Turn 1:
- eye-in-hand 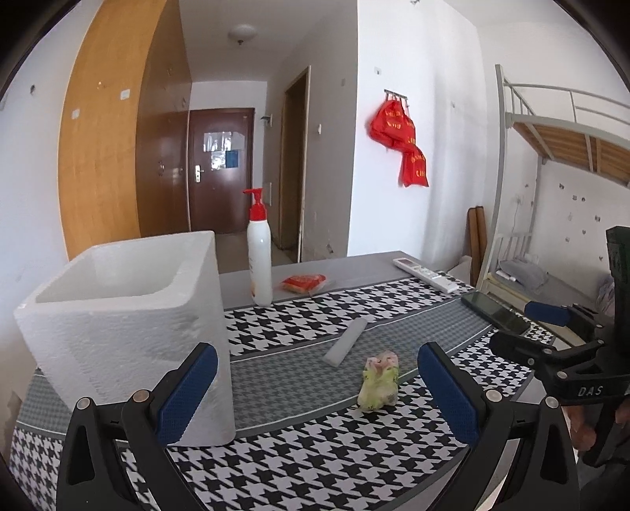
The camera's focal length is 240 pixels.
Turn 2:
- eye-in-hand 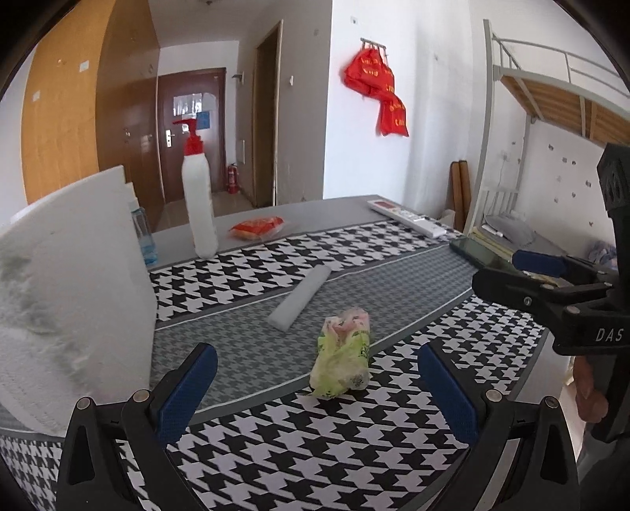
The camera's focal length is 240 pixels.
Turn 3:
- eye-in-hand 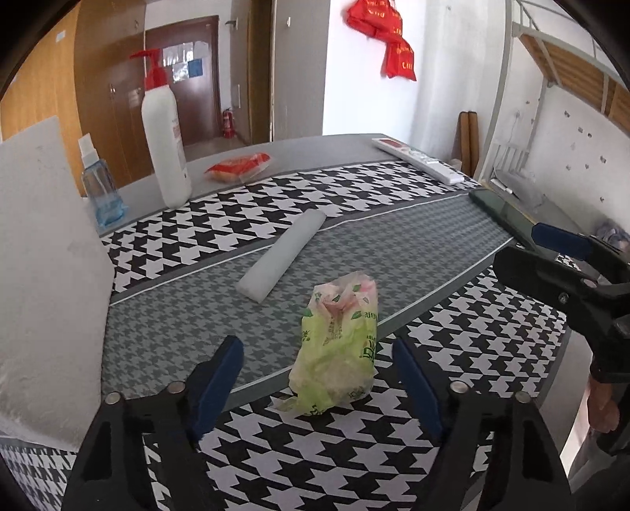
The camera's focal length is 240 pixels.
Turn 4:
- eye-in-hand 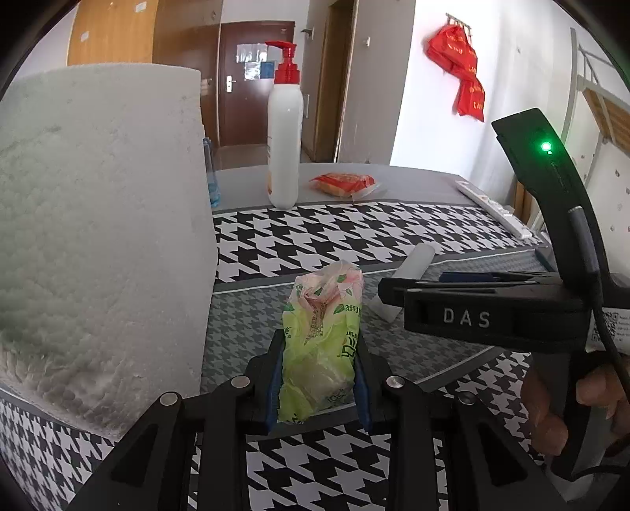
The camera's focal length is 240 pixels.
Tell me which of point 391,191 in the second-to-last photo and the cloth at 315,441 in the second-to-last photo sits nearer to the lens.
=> The cloth at 315,441 in the second-to-last photo
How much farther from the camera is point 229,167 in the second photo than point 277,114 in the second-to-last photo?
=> 163.3 centimetres
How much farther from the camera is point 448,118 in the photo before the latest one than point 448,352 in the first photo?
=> 116.2 centimetres
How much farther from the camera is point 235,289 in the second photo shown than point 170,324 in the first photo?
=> 15.5 centimetres
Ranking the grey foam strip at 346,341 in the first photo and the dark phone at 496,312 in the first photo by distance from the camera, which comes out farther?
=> The dark phone
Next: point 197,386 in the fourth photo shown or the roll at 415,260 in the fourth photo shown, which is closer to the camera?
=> Point 197,386 in the fourth photo shown
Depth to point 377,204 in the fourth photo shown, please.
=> 30.8 centimetres
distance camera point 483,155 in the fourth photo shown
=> 128.6 centimetres
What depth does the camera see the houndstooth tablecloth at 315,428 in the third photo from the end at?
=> 14.2 centimetres
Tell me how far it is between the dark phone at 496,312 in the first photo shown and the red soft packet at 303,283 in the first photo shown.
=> 39.4 centimetres
